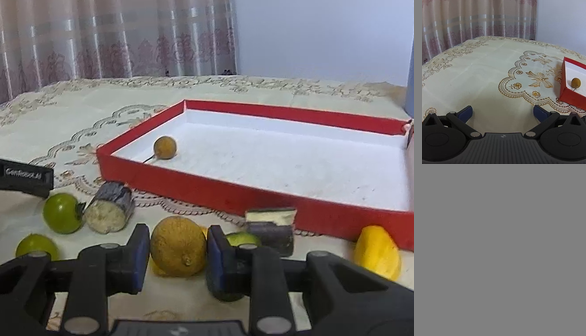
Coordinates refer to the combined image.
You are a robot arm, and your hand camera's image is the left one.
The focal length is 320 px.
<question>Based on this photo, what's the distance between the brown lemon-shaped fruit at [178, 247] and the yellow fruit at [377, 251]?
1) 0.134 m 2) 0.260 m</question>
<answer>1</answer>
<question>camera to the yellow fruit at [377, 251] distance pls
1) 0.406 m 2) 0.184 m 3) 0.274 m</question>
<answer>2</answer>
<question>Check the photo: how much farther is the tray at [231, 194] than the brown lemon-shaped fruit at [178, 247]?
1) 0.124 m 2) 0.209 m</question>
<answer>1</answer>
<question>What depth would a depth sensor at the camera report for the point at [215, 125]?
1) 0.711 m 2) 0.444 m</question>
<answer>2</answer>
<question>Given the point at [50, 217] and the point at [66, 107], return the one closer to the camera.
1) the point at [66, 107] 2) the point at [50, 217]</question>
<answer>2</answer>
